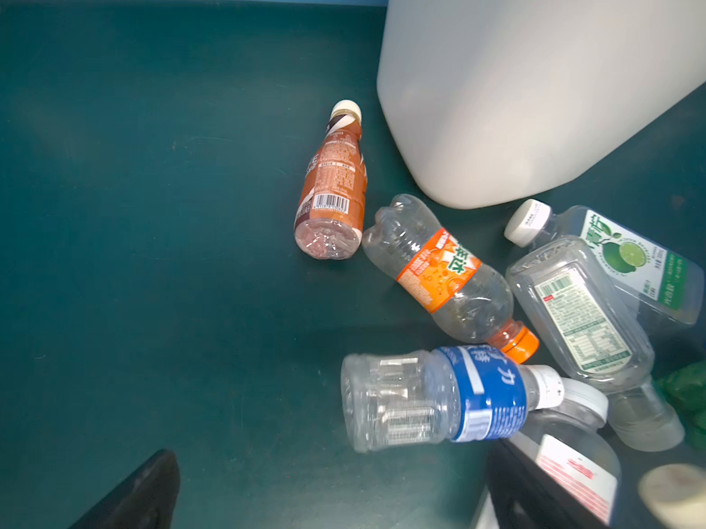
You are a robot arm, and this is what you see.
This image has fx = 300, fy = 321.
Q1. gripper left or right of the orange cap seen at 522,346?
[A] left
[B] right
A1. A

Q2. Camera directions only: what left/right, up/down and forward/back move takes the white-capped bottle seen at 588,329 to the orange cap seen at 522,346?
[A] right 1.7 in, then down 0.5 in, then forward 0.4 in
[B] left 1.7 in, then down 0.5 in, then forward 0.4 in
A2. B

